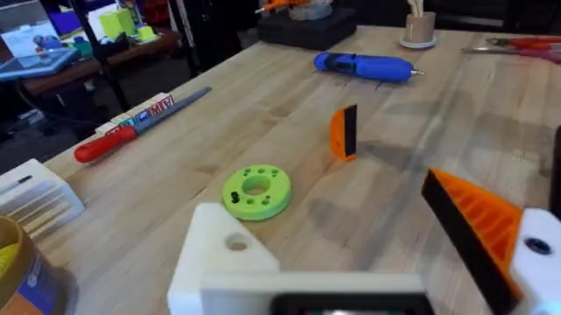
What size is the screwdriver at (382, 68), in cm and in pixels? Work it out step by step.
True span ≈ 22.1 cm
Edge pixels: (314, 63), (422, 71)
Span in the image = √((422 − 314)² + (71 − 63)²) = 108 px
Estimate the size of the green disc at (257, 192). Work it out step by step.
True span ≈ 8.7 cm
Edge pixels: (222, 192), (289, 192)
Span in the image = 289 − 222 = 67 px
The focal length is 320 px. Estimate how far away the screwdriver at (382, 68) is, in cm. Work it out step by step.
Depth = focal length × true span / span in the image = 320 × 22.1 / 108 = 65.5 cm
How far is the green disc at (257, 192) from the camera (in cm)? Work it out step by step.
Depth = focal length × true span / span in the image = 320 × 8.7 / 67 = 41.6 cm
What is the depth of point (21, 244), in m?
0.275
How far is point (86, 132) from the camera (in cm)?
146.1
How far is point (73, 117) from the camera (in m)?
1.417
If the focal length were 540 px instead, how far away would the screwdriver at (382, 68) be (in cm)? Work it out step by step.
Depth = focal length × true span / span in the image = 540 × 22.1 / 108 = 110.5 cm
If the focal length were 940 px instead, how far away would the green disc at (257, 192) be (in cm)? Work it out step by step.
Depth = focal length × true span / span in the image = 940 × 8.7 / 67 = 122.1 cm
